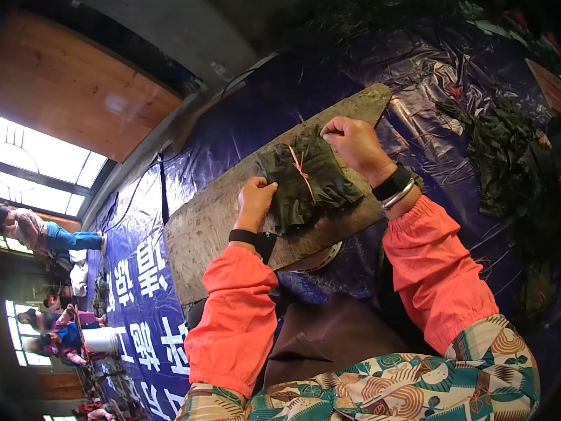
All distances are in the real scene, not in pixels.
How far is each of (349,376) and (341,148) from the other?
1.025 ft

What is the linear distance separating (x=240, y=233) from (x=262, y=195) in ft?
0.29

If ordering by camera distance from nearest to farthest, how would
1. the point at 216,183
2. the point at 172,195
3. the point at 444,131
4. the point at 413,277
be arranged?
the point at 413,277 < the point at 216,183 < the point at 444,131 < the point at 172,195

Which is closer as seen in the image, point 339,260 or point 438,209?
point 438,209

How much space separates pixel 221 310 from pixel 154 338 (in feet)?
4.82

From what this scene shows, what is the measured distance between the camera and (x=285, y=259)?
1.479ft

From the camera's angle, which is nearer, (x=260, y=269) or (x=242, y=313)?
(x=242, y=313)

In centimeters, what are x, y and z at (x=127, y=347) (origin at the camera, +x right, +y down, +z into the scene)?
(-143.3, 129.7, 132.7)

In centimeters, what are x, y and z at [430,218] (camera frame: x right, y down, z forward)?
(20.1, 1.1, 23.9)

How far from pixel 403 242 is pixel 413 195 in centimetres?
6.8

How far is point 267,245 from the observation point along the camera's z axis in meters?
0.42

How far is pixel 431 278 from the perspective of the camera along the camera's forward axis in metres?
0.23

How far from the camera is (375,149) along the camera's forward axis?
0.28m

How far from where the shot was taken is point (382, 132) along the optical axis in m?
0.78

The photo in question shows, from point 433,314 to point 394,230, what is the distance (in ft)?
0.45

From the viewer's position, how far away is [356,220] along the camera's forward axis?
403 millimetres

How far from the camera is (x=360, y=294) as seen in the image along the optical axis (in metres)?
0.70

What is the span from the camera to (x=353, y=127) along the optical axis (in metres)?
0.29

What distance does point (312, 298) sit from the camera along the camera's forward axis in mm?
770

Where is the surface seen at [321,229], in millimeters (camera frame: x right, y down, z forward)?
(84, 39, 431)

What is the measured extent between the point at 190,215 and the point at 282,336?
427 millimetres

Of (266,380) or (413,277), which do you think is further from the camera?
(266,380)

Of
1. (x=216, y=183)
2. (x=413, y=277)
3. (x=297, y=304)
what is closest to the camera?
(x=413, y=277)
